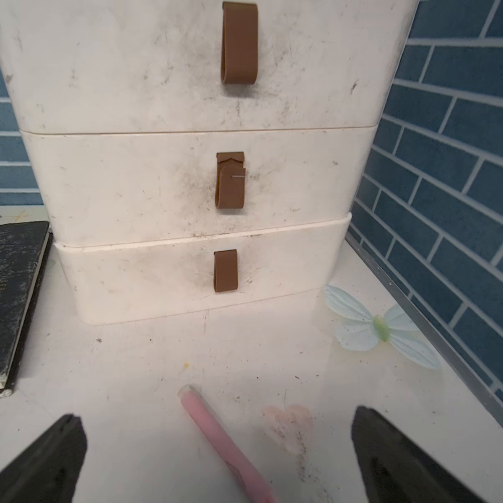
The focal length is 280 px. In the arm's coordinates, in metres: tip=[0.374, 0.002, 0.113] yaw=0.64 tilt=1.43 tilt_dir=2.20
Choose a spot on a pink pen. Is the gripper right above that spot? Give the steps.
Pink pen: at (250, 479)
Spot straight below the gripper: below the image
Error right in the image ≈ 0.026 m
Error up in the image ≈ 0.022 m
Image right, in the arm's axes = (cos(yaw), sin(yaw)) = (cos(0.64), sin(0.64)) = (0.802, 0.597)
Image up, in the arm's axes = (-sin(yaw), cos(yaw)) = (-0.597, 0.802)
Move = error right × image right + error up × image up = 0.026 × (0.802, 0.597) + 0.022 × (-0.597, 0.802) = (0.008, 0.033) m
Goal = tip + move = (0.374, 0.002) + (0.008, 0.033) = (0.382, 0.035) m
Distance to move = √(0.008² + 0.033²) = 0.034 m
Lined up (within 0.02 m)? 0.034 ≥ 0.02, so no
